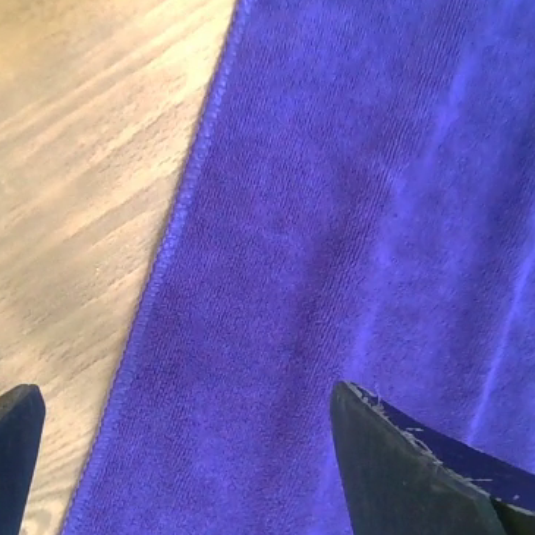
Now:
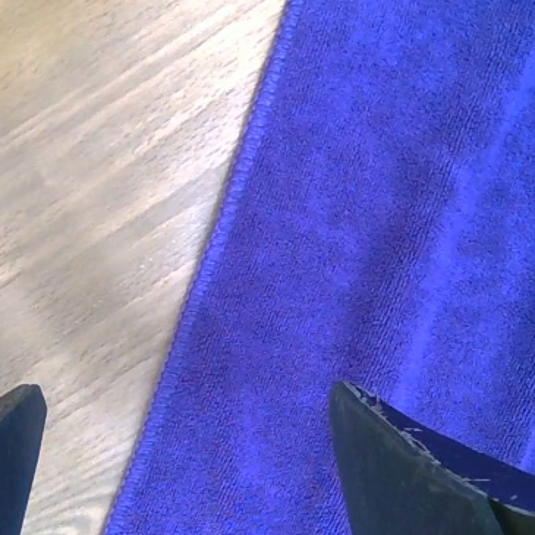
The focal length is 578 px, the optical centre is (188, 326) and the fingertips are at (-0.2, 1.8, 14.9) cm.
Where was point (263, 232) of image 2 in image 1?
[212, 237]
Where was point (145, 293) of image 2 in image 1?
[101, 295]
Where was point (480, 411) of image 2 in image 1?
[422, 405]
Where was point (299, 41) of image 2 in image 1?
[243, 58]
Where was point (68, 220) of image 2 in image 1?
[26, 225]
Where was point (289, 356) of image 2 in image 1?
[239, 354]
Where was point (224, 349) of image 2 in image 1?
[176, 347]
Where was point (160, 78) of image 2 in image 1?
[113, 92]
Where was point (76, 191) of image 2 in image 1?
[35, 197]
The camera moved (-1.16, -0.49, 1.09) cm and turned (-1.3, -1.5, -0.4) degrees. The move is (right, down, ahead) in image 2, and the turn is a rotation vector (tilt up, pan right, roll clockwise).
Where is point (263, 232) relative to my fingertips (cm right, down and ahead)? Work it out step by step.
Same point in image 1: (212, 237)
Lens distortion: small
Corrected for the turn = (212, 237) rotated by (1.3, 1.5, 0.4) degrees = (228, 224)
Shift in x = 228 - 263 = -35 px
Pixels from centre = 228 - 188 = 40 px
Depth = (focal length × move right - pixels from centre × move ahead) / shift = (578 × (-1.16) - 40 × 1.09) / (-35) = (-670.48 - 43.6) / (-35) = -714.08 / (-35) = 20.4 cm
Right of the camera = (x - centre x) × depth / focal length = (263 - 188) × 20.4 / 578 = 2.6 cm
Down from the camera = (y - centre y) × depth / focal length = (232 - 326) × 20.4 / 578 = -3.3 cm
Offset = (right, down, depth) - fingertips = (2.6, -3.3, 20.4) - (-0.2, 1.8, 14.9) = (2.8, -5.1, 5.5) cm
Between the fingers? no
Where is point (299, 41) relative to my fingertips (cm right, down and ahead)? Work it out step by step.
Same point in image 1: (243, 58)
Lens distortion: small
Corrected for the turn = (243, 58) rotated by (1.3, 1.5, 0.4) degrees = (261, 42)
Shift in x = 261 - 299 = -38 px
Pixels from centre = 261 - 188 = 73 px
Depth = (focal length × move right - pixels from centre × move ahead) / shift = (578 × (-1.16) - 73 × 1.09) / (-38) = (-670.48 - 79.57) / (-38) = -750.05 / (-38) = 19.7 cm
Right of the camera = (x - centre x) × depth / focal length = (299 - 188) × 19.7 / 578 = 3.8 cm
Down from the camera = (y - centre y) × depth / focal length = (41 - 326) × 19.7 / 578 = -9.7 cm
Offset = (right, down, depth) - fingertips = (3.8, -9.7, 19.7) - (-0.2, 1.8, 14.9) = (4.0, -11.5, 4.8) cm
Between the fingers? no
